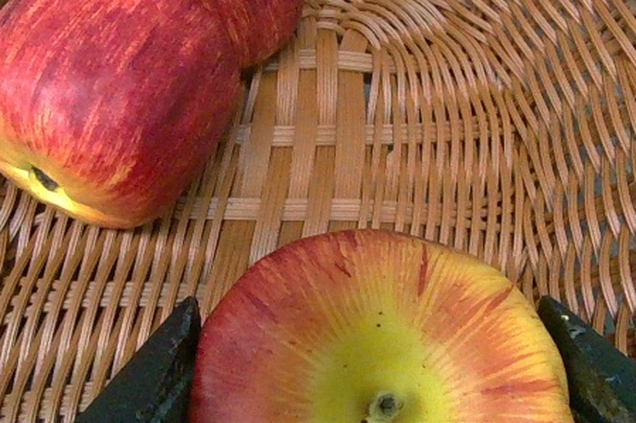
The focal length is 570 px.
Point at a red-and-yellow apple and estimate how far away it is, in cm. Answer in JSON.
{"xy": [385, 385], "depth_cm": 7.9}
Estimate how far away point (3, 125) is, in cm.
12.9
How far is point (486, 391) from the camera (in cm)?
7.6
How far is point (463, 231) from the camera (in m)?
0.19
